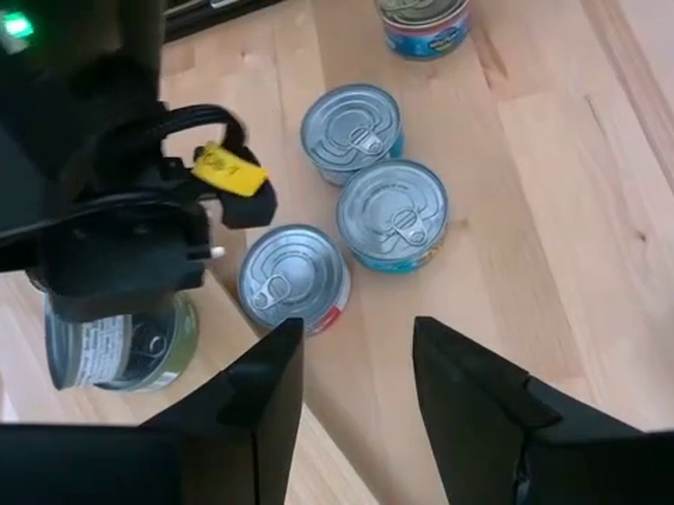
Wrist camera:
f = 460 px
distant one of point (400, 361), point (378, 66): point (378, 66)
camera depth of point (308, 435): 29.0 centimeters
true distance point (669, 82) to point (355, 263): 27.7 centimeters
point (669, 82) range from camera: 35.5 centimeters
depth at point (355, 263): 36.8 centimeters
